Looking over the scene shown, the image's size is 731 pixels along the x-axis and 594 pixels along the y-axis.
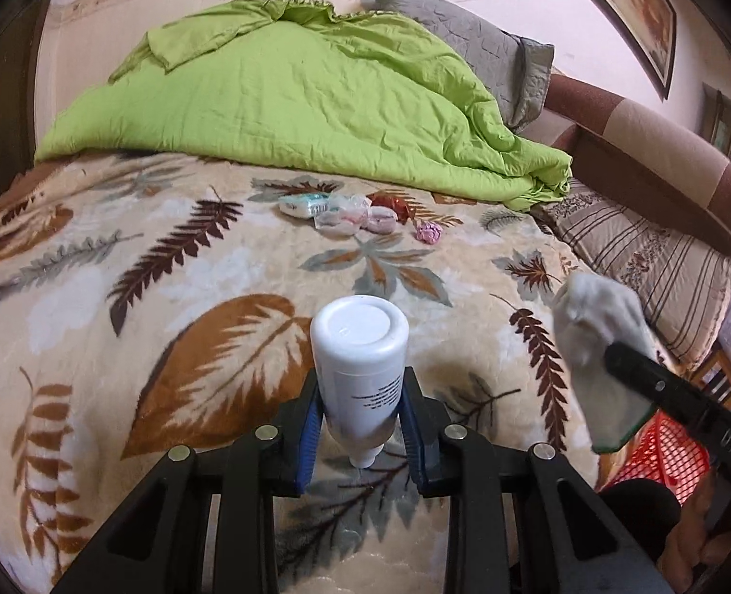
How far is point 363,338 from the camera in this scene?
0.081 m

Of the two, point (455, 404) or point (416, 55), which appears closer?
point (455, 404)

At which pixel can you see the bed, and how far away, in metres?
[122, 292], 0.175 metres

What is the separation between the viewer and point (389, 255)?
0.336m

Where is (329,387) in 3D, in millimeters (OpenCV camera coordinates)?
(-11, 28, 88)

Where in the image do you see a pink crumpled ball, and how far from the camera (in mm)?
[428,232], 378 mm

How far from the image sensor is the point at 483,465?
0.205 feet

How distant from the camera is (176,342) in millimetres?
170

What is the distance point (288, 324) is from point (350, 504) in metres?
0.135

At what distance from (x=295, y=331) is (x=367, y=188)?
0.345 m

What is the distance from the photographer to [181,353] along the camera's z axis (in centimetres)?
16.6

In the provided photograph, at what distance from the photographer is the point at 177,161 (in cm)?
39.0

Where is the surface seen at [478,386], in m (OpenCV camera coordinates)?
(0.090, 0.070, 0.215)

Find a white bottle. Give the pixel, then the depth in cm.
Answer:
[360,359], 7.8 cm

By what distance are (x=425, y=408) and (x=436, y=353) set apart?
14.8cm

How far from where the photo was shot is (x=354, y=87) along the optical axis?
0.520 m

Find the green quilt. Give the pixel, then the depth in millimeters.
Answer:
(286, 100), 451 millimeters

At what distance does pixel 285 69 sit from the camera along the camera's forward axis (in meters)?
0.448

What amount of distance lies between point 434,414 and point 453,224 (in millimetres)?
406

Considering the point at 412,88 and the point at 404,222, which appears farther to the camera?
the point at 412,88
